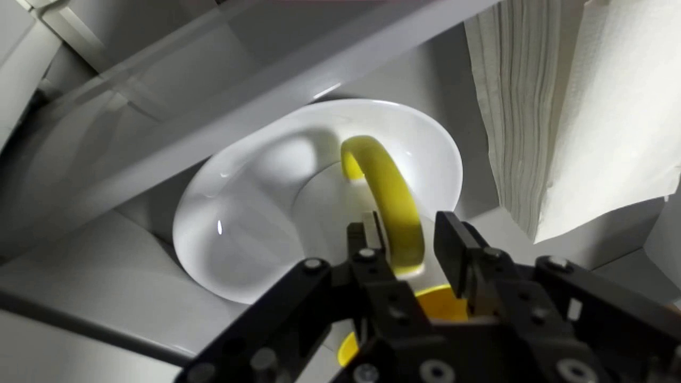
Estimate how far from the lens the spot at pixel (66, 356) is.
120 mm
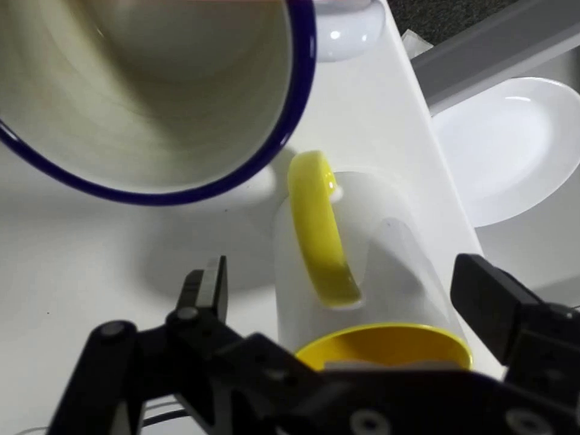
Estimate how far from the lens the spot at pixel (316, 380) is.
83 mm
